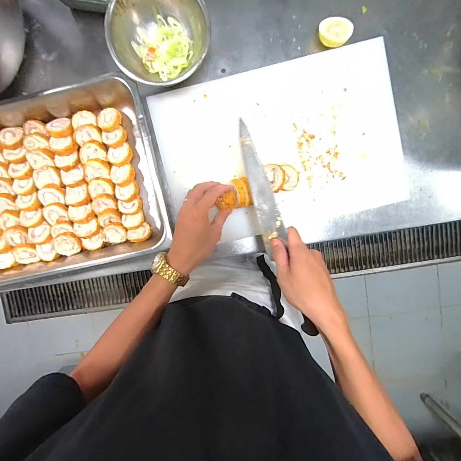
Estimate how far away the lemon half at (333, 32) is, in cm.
43.2
